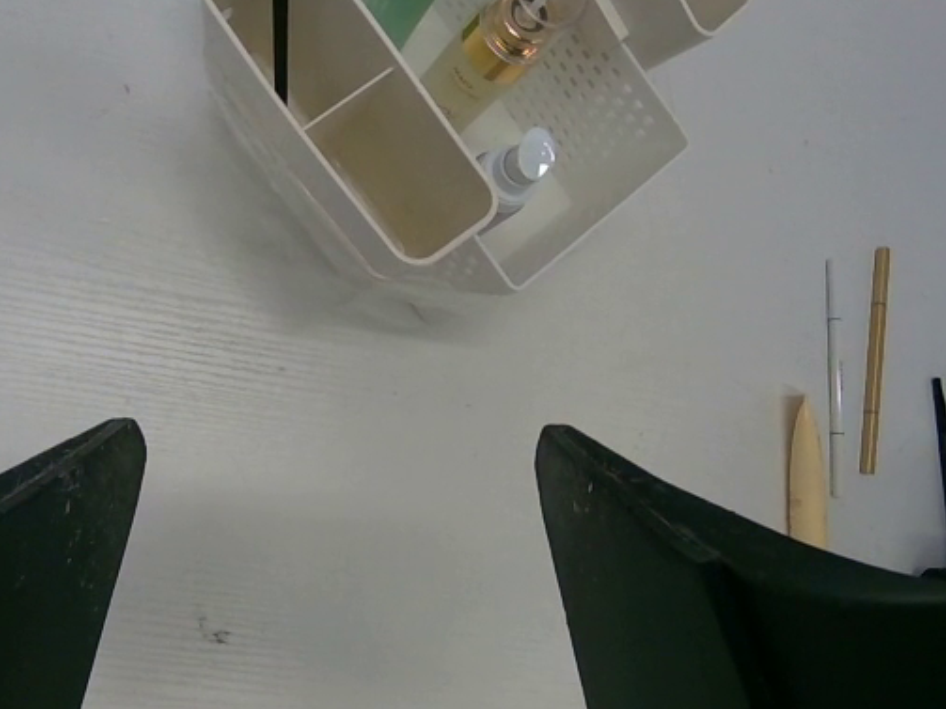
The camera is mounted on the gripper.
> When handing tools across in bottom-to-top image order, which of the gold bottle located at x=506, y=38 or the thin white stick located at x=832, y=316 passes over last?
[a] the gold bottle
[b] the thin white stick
a
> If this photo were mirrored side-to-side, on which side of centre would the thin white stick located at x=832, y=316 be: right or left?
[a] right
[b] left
b
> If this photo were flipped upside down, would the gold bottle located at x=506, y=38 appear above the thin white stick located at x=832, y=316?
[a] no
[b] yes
a
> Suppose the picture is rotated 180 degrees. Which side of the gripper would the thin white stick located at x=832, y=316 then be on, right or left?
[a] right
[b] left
b
